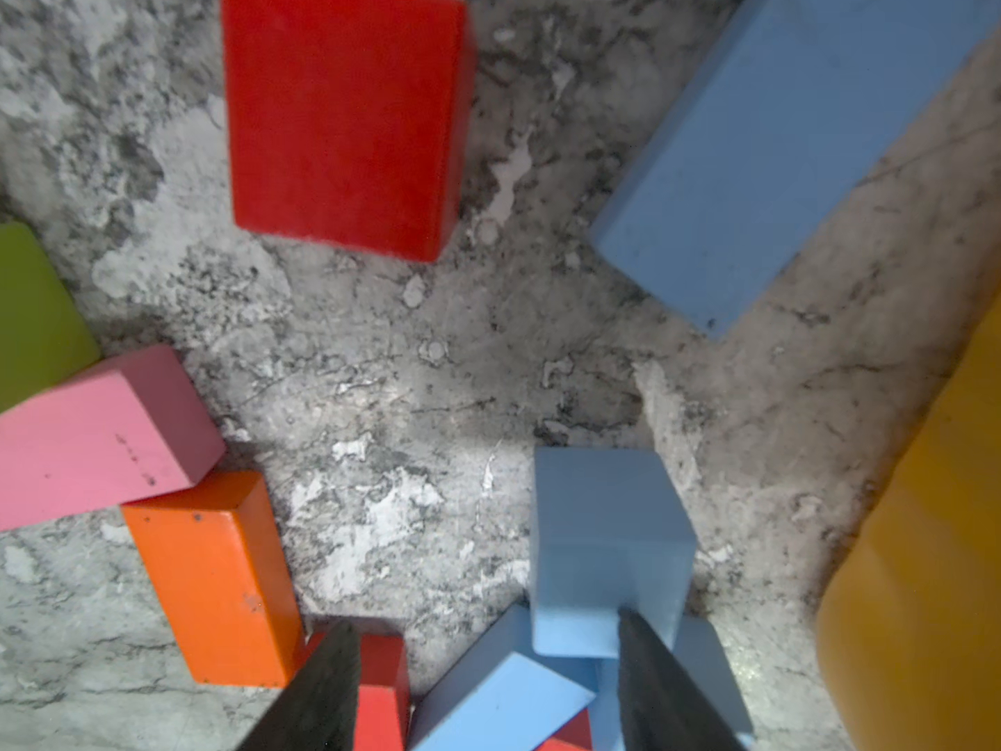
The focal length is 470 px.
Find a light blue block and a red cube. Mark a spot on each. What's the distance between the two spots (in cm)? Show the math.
Light blue block: pixel (614, 536), depth ≈ 8.7 cm
Red cube: pixel (350, 58), depth ≈ 5.9 cm
Offset across the image ≈ 7.7 cm
Depth offset = 8.7 − 5.9 = 2.8 cm
Distance = √(offset across the image² + depth offset²) = √(7.7² + 2.8²) = 8.2 cm
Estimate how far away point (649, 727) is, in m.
0.083
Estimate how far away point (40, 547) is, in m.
0.137
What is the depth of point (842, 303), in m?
0.095
